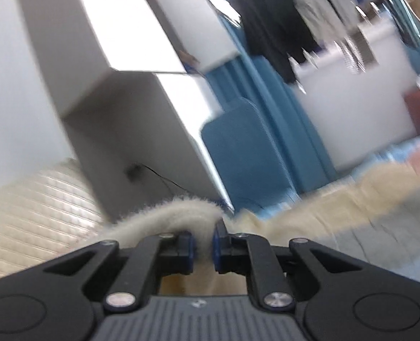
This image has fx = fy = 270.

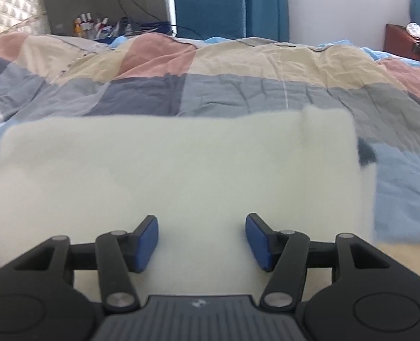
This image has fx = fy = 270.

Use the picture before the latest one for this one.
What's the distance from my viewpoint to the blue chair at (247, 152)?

Estimated at 1.46 m.

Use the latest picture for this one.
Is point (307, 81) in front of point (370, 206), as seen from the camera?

no

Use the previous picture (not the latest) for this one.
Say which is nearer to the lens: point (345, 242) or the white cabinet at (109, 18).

Closer: point (345, 242)

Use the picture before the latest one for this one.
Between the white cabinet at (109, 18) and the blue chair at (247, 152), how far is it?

I get 1.10 m.

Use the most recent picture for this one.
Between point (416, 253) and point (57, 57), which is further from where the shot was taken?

It's point (57, 57).

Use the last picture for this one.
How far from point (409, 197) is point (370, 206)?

Roughly 0.08 m in a straight line.

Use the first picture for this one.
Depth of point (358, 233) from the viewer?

Its depth is about 0.44 m.

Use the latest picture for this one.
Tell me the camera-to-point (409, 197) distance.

Close to 0.23 m.

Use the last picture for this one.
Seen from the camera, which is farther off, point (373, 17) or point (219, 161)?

Point (373, 17) is further away.

